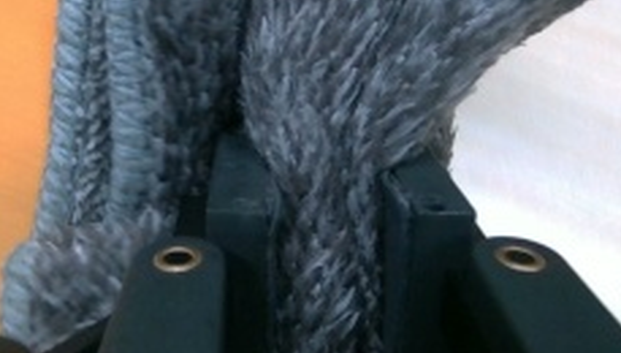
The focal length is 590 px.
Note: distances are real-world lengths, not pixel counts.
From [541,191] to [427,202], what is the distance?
137 millimetres

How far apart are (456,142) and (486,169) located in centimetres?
1.3

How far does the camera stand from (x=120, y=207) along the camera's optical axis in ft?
0.289

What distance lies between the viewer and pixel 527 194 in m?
0.199

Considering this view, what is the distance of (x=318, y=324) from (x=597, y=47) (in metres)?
0.193

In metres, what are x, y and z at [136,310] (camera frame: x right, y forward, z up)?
(-0.018, 0.062, -0.014)

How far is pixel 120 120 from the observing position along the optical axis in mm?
83

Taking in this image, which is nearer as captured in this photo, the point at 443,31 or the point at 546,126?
the point at 443,31

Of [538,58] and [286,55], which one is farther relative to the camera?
[538,58]

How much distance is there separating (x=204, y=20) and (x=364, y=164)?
29mm

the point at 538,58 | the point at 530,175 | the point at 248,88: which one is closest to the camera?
the point at 248,88

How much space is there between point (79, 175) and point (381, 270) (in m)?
0.046

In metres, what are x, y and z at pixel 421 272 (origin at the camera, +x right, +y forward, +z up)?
(0.014, 0.077, -0.012)

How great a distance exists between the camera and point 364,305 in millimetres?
86

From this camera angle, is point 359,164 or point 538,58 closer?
point 359,164

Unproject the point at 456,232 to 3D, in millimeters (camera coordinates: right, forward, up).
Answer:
(18, 75, -7)

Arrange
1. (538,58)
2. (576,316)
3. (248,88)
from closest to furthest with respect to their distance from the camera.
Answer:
(576,316), (248,88), (538,58)

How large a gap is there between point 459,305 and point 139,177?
0.048m

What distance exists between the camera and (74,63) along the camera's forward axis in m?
0.083

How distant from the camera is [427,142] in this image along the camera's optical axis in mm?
87

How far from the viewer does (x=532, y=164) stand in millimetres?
204

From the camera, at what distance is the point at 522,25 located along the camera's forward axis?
0.257ft

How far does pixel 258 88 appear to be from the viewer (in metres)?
0.081
